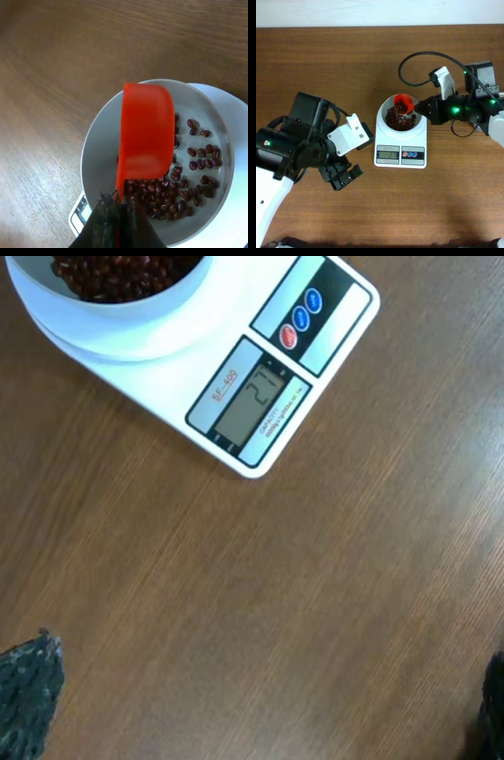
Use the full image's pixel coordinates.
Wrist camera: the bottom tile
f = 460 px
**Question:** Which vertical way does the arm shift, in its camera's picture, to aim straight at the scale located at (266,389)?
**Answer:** Up.

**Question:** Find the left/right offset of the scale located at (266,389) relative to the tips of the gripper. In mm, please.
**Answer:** Left by 9 mm.

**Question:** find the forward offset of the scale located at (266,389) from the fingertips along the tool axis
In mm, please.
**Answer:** 227 mm.

